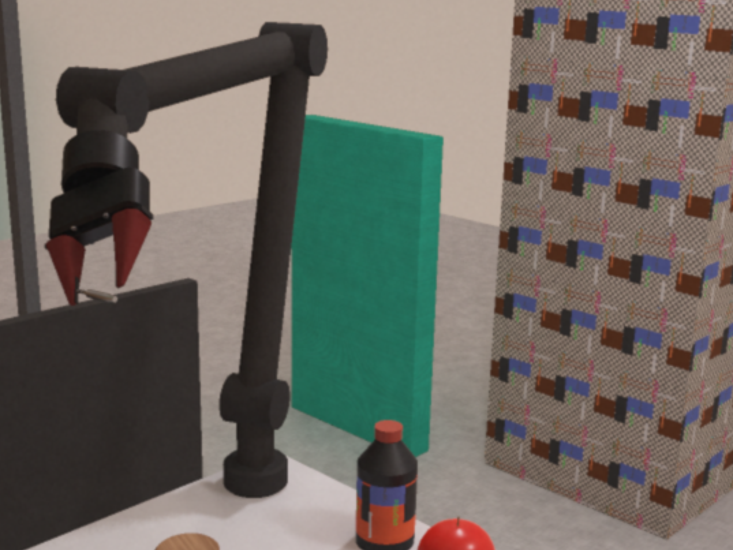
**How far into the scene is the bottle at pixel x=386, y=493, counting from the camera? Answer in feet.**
Roughly 3.5 ft

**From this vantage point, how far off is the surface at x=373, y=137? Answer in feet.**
Roughly 9.7 ft

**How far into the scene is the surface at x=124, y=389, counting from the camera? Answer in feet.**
Roughly 4.5 ft

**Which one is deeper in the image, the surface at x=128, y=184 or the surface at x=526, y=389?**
The surface at x=526, y=389

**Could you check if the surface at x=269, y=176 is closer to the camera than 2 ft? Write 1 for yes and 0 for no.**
0

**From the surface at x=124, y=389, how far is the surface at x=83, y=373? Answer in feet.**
Roughly 0.2 ft

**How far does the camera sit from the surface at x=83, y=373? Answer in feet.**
Roughly 4.3 ft

